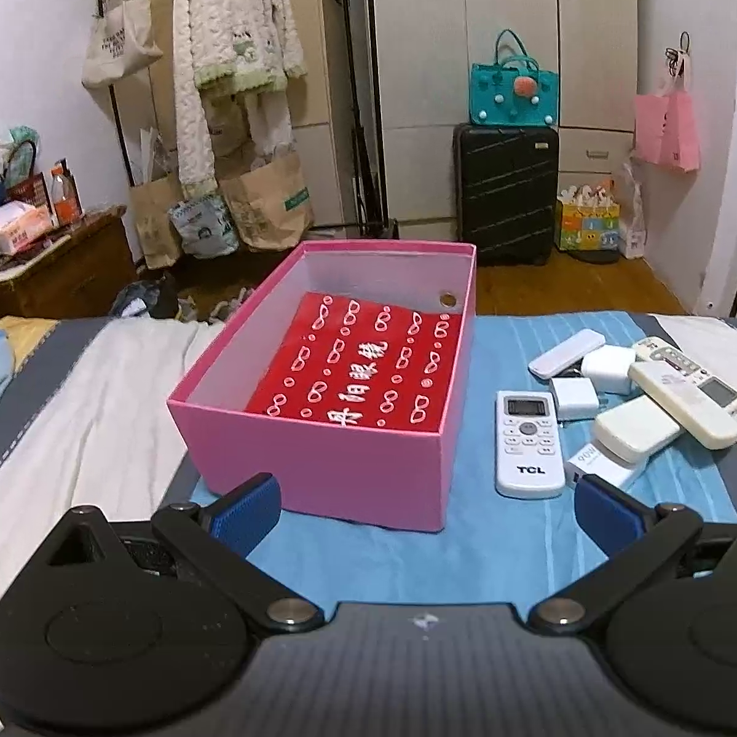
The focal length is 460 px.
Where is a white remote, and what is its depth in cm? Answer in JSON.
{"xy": [528, 445], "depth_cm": 37.6}
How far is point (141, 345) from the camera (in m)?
0.564
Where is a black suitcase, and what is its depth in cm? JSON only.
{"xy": [504, 167], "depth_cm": 141.6}
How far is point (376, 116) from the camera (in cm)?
133.4
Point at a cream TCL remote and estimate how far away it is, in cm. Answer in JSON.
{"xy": [664, 383], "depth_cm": 38.1}
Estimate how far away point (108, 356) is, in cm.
54.5
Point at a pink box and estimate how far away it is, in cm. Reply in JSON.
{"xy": [385, 478], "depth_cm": 30.0}
